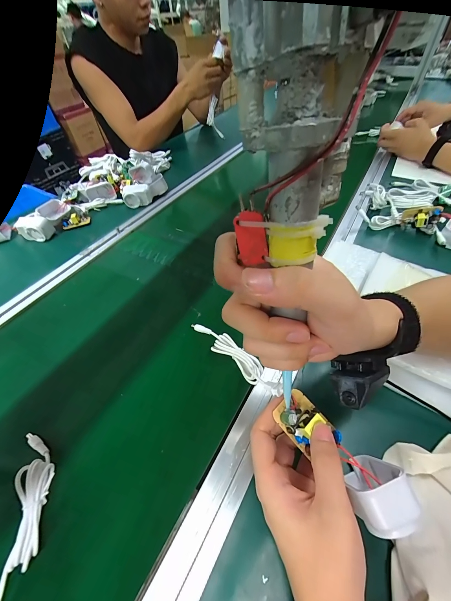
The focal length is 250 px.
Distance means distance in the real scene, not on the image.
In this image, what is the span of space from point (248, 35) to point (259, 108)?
0.85 inches

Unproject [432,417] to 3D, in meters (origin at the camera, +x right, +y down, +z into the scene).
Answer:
(0.236, 0.133, 0.280)

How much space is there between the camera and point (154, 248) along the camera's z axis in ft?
1.714

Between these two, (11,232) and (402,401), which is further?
(11,232)

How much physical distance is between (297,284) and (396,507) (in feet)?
0.627

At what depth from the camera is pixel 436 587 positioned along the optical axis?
0.573 ft

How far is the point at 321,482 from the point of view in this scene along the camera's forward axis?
0.176m

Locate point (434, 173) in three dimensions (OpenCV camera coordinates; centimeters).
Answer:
(55.7, -33.8, 65.7)

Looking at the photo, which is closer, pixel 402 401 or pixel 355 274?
pixel 402 401

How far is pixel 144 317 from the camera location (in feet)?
1.688

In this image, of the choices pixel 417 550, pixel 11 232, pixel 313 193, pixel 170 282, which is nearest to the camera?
pixel 313 193

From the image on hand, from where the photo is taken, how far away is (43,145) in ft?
6.853

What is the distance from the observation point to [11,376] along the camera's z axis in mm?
434

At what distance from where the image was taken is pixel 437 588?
174 mm

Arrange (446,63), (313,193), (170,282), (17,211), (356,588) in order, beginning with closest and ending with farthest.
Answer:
(313,193)
(356,588)
(170,282)
(17,211)
(446,63)

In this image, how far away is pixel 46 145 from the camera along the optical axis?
2108mm

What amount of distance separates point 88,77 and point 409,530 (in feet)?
3.996

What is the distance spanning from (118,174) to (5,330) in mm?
488

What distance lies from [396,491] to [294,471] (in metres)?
0.081

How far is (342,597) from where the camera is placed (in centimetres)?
15.3

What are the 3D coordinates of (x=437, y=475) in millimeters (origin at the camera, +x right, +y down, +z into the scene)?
(189, 156, 219)

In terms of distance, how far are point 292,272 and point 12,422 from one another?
0.404 metres

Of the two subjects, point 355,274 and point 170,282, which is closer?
point 355,274
